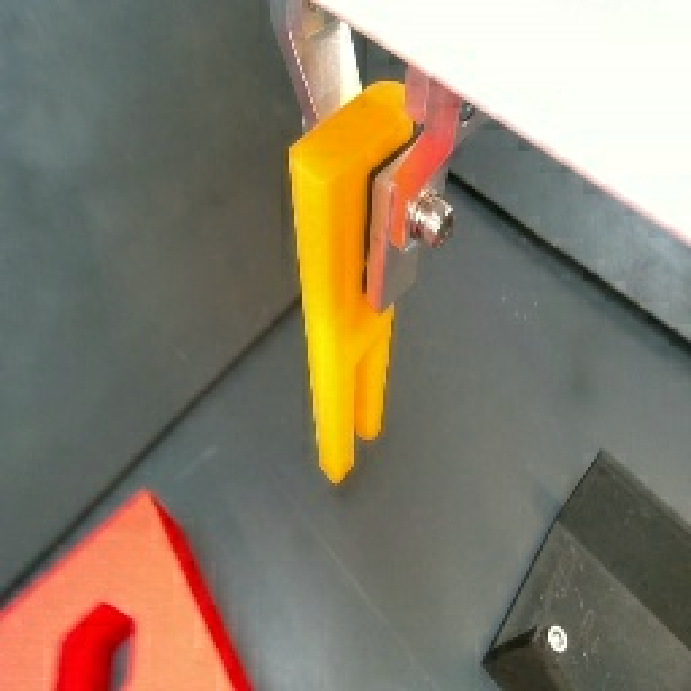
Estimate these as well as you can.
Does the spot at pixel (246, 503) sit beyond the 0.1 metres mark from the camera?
Yes.
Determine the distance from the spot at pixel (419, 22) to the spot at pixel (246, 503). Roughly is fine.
0.23 metres
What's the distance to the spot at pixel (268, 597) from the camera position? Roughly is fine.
The depth is 0.24 metres.
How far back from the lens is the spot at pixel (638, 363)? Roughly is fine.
0.30 metres, roughly.
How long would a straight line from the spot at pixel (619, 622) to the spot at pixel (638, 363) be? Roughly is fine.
They're about 0.14 metres apart.
